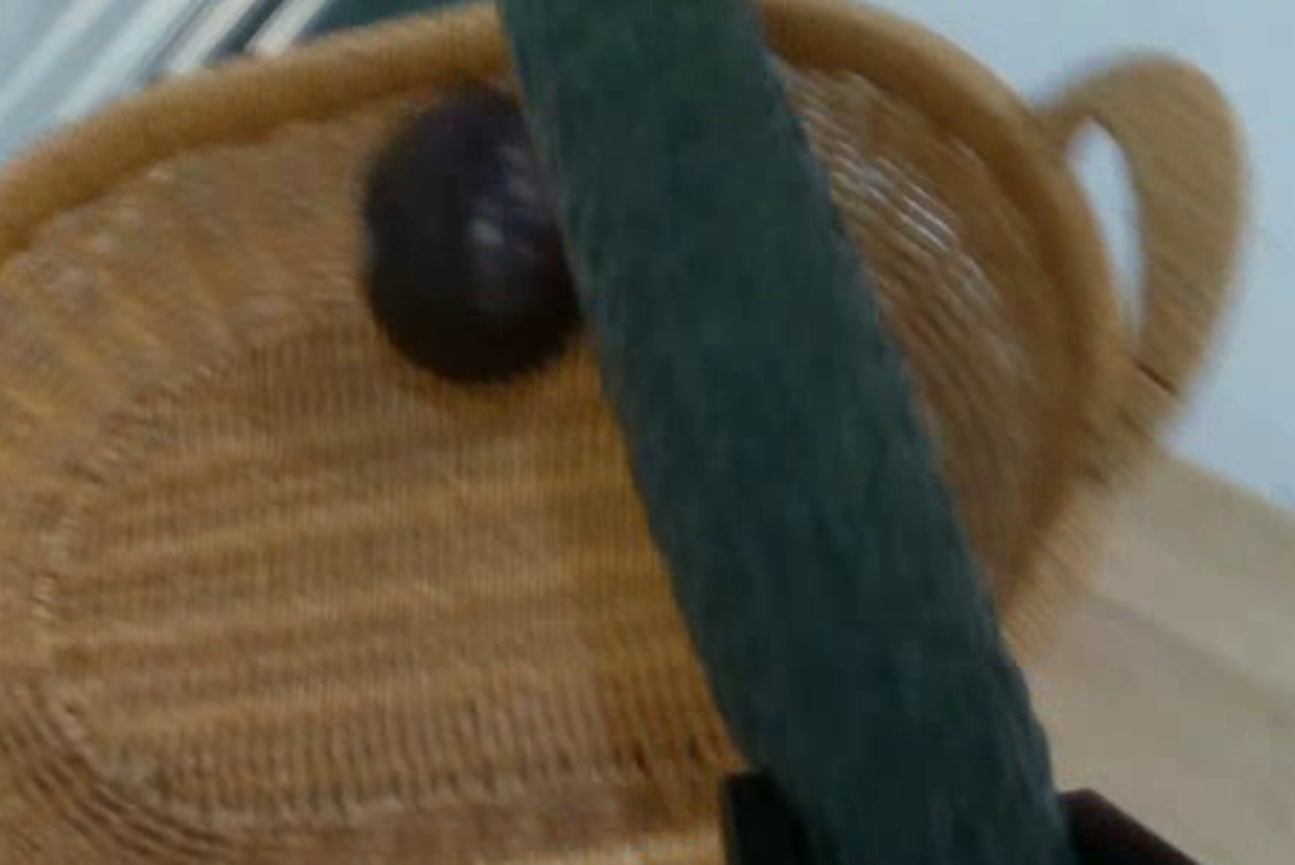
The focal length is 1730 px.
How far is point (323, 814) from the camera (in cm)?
47.6
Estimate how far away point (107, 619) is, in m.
0.521
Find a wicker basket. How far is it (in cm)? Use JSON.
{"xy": [185, 625], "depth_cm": 51.4}
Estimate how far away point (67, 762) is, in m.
0.501
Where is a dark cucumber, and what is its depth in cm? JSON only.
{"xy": [868, 682], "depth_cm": 16.7}
